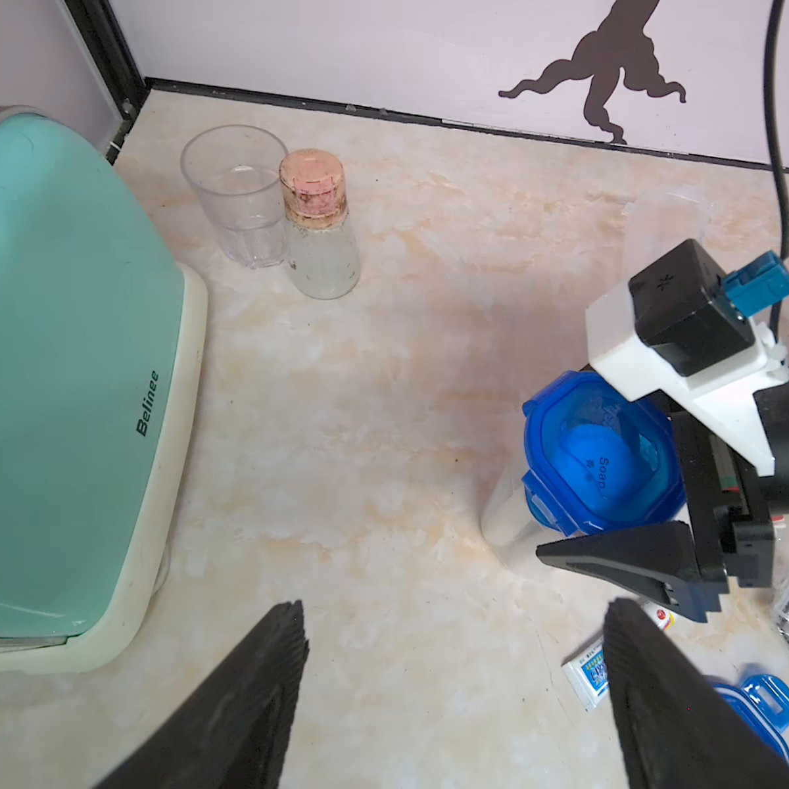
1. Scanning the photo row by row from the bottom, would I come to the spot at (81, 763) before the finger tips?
yes
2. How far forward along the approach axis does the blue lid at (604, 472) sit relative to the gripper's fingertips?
roughly 115 mm
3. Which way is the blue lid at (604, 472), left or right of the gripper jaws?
right
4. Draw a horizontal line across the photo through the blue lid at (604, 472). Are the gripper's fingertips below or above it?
below
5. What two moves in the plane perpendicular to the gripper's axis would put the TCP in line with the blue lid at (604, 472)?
right by 77 mm / down by 50 mm
